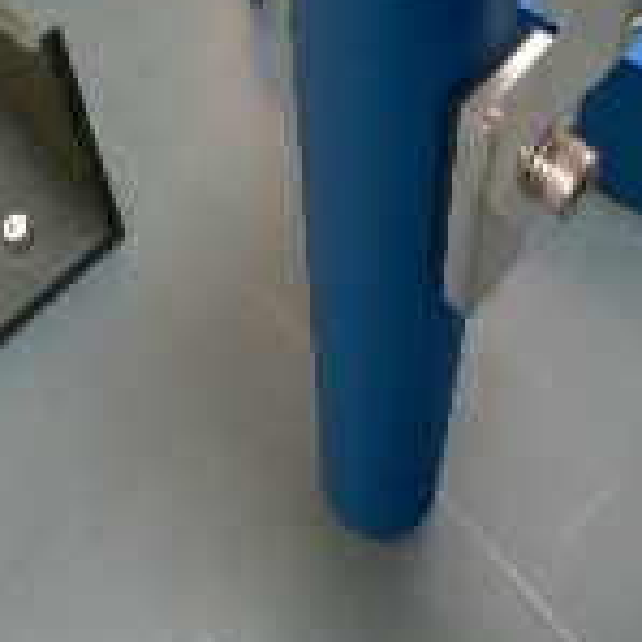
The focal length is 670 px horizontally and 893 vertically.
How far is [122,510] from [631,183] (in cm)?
21.0

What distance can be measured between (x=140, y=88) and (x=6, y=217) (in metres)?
0.075

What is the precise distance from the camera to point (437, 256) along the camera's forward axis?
0.134m

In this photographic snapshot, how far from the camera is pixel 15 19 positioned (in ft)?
0.781

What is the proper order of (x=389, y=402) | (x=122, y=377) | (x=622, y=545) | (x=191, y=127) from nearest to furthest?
(x=389, y=402)
(x=622, y=545)
(x=122, y=377)
(x=191, y=127)

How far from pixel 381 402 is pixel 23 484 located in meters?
0.131

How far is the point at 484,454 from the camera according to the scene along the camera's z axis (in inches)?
8.76

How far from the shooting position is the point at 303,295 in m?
0.255

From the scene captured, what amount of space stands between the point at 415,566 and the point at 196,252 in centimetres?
12.5

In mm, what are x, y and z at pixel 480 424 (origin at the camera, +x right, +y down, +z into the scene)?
(55, 27, 227)

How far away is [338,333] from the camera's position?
15.4cm

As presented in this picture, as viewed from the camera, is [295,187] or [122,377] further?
[295,187]

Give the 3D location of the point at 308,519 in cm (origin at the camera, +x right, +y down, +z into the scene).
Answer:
(-0.4, 4.8, 21.6)

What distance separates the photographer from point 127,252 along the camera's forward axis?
0.879ft

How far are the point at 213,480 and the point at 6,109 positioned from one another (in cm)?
16.3

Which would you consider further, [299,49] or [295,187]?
[295,187]

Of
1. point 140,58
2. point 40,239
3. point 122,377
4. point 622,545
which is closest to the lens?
point 622,545

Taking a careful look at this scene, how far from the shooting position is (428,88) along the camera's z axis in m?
0.107

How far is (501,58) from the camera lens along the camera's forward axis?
11.0 cm

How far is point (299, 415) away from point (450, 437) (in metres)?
0.052

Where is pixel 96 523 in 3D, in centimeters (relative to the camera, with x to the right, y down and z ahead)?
(-7.1, 4.9, 22.0)

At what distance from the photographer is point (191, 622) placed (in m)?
0.204

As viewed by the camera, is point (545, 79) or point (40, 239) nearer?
point (545, 79)
